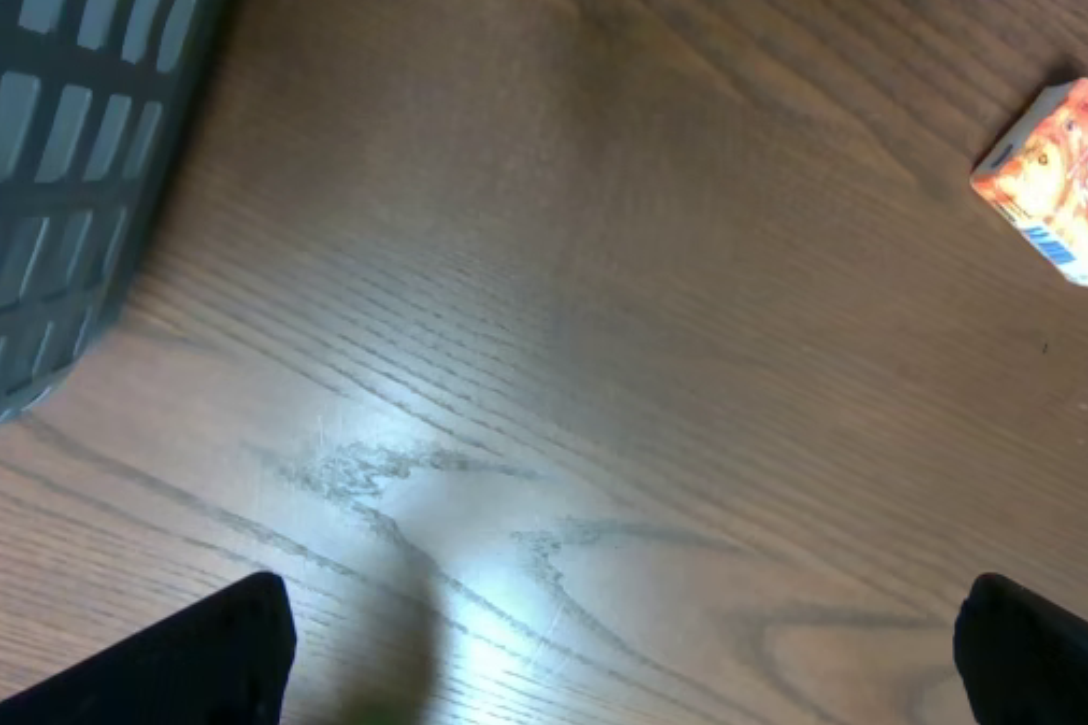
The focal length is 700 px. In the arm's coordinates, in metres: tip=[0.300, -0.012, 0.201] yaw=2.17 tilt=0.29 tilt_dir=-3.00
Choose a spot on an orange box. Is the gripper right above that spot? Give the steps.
Orange box: at (1078, 179)
Where the gripper would land: (555, 350)
Error right in the picture ≈ 0.209 m
Error up in the picture ≈ 0.073 m
Picture right, in the arm's axes = (cos(yaw), sin(yaw)) = (cos(2.17), sin(2.17)) = (-0.564, 0.826)
Picture up, in the arm's axes = (-sin(yaw), cos(yaw)) = (-0.826, -0.564)
Move = error right × picture right + error up × picture up = 0.209 × (-0.564, 0.826) + 0.073 × (-0.826, -0.564) = (-0.178, 0.131) m
Goal = tip + move = (0.300, -0.012) + (-0.178, 0.131) = (0.122, 0.119) m
Distance to move = √((-0.178)² + 0.131²) = 0.221 m
Lined up (within 0.02 m)? 0.221 ≥ 0.02, so no
